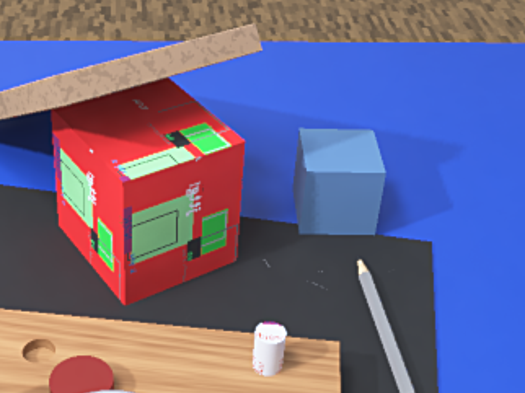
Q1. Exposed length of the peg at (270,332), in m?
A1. 0.022 m

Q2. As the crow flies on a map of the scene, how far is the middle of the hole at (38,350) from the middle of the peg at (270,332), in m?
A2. 0.112 m

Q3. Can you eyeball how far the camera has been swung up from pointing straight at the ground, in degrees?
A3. 54°

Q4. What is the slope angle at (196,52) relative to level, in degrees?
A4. 58°

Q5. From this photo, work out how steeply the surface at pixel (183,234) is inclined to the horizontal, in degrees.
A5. 90°

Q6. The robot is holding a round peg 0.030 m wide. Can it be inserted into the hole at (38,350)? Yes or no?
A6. no

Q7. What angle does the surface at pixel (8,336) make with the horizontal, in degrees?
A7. 0°

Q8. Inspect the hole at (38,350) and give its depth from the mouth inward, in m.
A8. 0.007 m

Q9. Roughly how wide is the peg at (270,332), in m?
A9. 0.014 m

